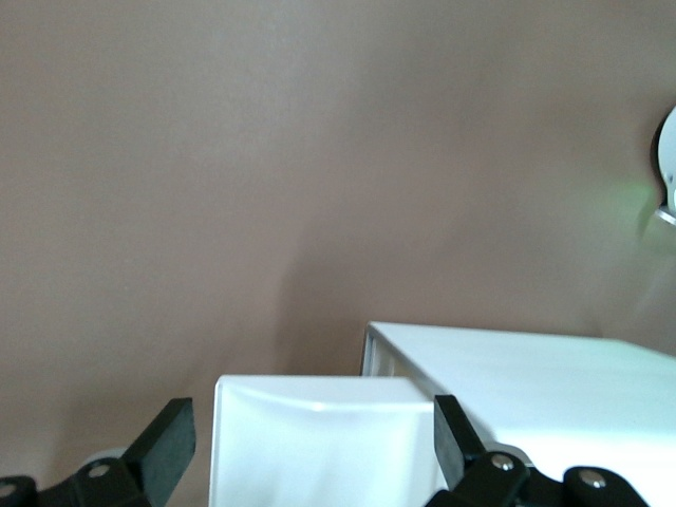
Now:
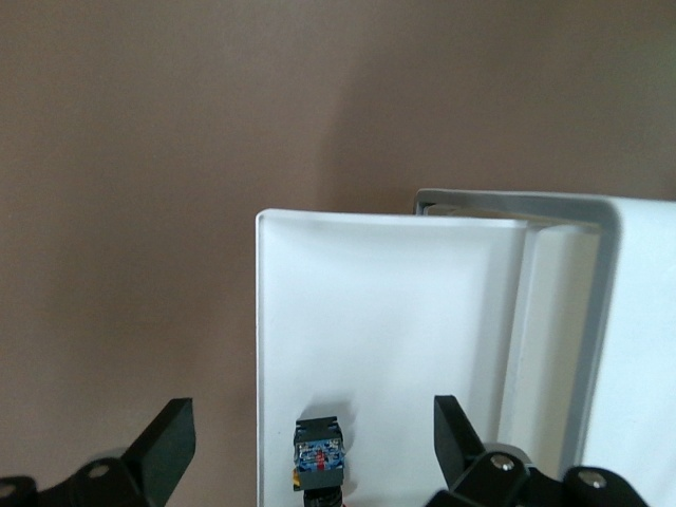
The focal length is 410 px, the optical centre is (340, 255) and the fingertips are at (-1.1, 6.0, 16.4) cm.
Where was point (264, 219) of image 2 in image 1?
[222, 387]
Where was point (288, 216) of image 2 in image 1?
[243, 390]
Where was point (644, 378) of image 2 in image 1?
out of view
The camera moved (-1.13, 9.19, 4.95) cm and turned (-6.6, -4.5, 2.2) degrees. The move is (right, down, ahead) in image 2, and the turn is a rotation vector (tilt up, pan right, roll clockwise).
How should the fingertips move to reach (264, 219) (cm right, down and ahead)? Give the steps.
Same point in image 1: (222, 387)
Lens distortion: small
Without the rotation = (222, 387) rotated by (6.6, 4.5, -2.2) degrees = (263, 338)
Shift in y = 338 - 219 = 119 px
Pixels from centre = 338 - 255 = 83 px
Depth = (focal length · move down - pixels from centre · move ahead) / shift = (410 · 9.19 - 83 · 4.95) / 119 = (3767.9 - 410.85) / 119 = 3357.05 / 119 = 28.2 cm
Right of the camera = (x - centre x) · depth / focal length = (264 - 340) · 28.2 / 410 = -5.2 cm
Down from the camera = (y - centre y) · depth / focal length = (219 - 255) · 28.2 / 410 = -2.5 cm
From the fingertips = (right, down, depth) - fingertips = (-5.2, -2.5, 28.2) - (-1.1, 6.0, 16.4) = (-4.1, -8.5, 11.8) cm
Between the fingers? no
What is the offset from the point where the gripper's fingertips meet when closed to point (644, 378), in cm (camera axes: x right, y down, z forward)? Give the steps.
Same point in image 1: out of view, so can't triangulate
Depth by eye ≈ 20.1 cm
Right of the camera ≈ 15.1 cm
Down from the camera ≈ 6.1 cm
From the fingertips = (right, down, depth) - fingertips = (15.1, 6.1, 20.1) - (-1.1, 6.0, 16.4) = (16.2, 0.1, 3.7) cm
Between the fingers? no
